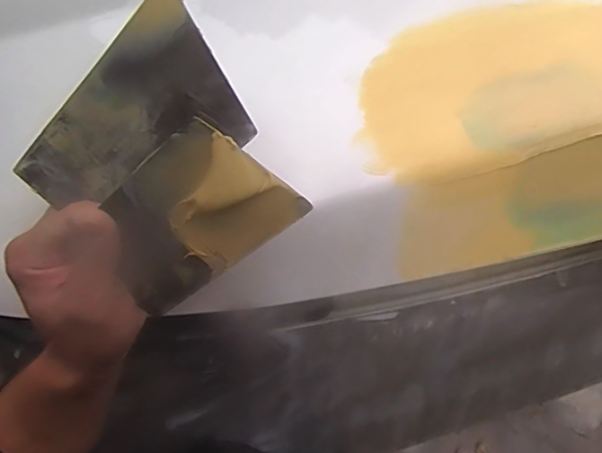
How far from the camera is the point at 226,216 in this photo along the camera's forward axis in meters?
0.236

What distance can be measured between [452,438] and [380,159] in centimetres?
124.2

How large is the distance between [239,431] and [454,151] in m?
0.396

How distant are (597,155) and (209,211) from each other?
0.833ft

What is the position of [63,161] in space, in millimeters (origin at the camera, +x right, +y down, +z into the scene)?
(-116, -32, 246)

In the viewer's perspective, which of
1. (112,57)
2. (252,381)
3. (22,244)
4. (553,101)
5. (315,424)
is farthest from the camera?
(315,424)

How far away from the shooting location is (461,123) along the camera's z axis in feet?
1.049

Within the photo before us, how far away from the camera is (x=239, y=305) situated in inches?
13.58

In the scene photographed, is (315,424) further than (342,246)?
Yes

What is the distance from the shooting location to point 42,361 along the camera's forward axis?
303 mm

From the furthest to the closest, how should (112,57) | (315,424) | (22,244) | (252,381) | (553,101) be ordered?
(315,424)
(252,381)
(553,101)
(22,244)
(112,57)

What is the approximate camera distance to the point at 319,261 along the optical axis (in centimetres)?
33.6

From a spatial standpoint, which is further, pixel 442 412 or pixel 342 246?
pixel 442 412

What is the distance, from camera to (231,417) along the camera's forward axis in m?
0.521

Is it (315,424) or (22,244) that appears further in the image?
(315,424)

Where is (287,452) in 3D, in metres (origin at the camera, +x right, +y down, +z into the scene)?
(-0.016, 0.261, 0.581)

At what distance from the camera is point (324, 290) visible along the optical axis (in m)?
0.342

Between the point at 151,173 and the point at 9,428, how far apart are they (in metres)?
0.224

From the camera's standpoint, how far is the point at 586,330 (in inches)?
18.45

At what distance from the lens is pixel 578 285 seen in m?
0.409

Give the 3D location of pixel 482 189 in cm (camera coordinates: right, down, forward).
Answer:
(11.6, -2.4, 32.2)

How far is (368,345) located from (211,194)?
24.3cm

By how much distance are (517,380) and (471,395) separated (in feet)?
0.154
